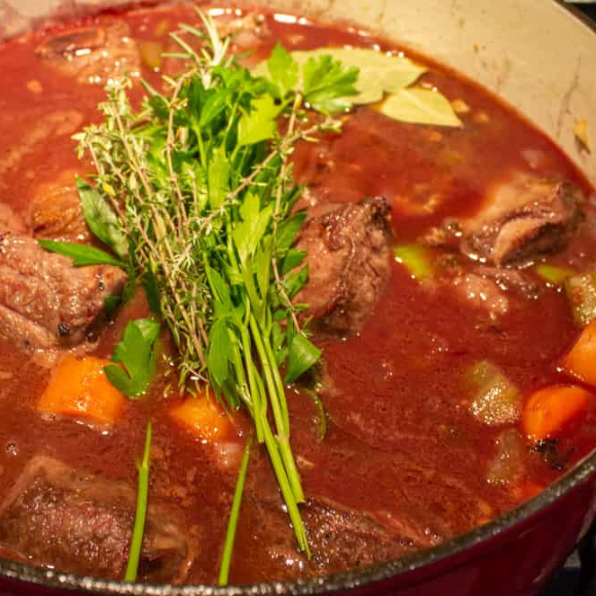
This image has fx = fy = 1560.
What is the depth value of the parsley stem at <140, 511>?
~15.3 in.
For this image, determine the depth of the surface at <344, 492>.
~16.4 in.
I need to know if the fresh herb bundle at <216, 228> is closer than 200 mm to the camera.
No.
